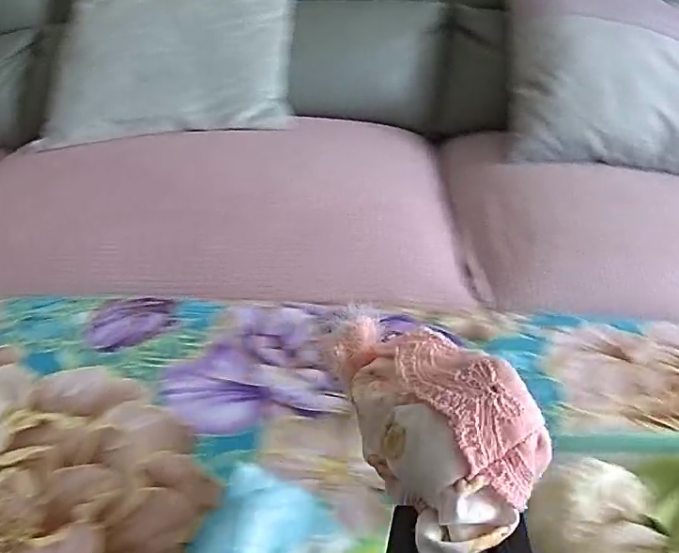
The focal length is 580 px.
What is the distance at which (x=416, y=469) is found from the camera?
0.301ft

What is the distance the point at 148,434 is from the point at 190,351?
7.7 centimetres

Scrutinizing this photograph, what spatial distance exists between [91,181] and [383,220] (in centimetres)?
36.2

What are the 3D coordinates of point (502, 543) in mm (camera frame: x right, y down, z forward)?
(27, 45, 88)

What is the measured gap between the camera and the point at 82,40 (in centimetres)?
82.2

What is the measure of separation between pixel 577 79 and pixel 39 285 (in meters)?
0.715

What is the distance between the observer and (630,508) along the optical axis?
0.228 metres

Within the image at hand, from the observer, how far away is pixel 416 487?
0.091 meters

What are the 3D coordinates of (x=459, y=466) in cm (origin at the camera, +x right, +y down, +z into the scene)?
(1.9, 3.1, 8.9)

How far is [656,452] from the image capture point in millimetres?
274

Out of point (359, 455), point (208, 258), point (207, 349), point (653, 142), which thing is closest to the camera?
point (359, 455)

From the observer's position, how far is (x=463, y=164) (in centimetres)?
82.7

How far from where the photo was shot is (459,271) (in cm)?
54.8

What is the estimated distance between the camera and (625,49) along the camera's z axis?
2.456ft

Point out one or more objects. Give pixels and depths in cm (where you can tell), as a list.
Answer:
- light blue mask (256, 547): 20.5 cm
- sofa (360, 11): 93.2 cm
- bunched pink lace cloth (454, 416)

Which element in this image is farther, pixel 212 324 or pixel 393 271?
pixel 393 271

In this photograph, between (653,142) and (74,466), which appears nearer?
(74,466)

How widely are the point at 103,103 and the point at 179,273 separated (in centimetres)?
45.9
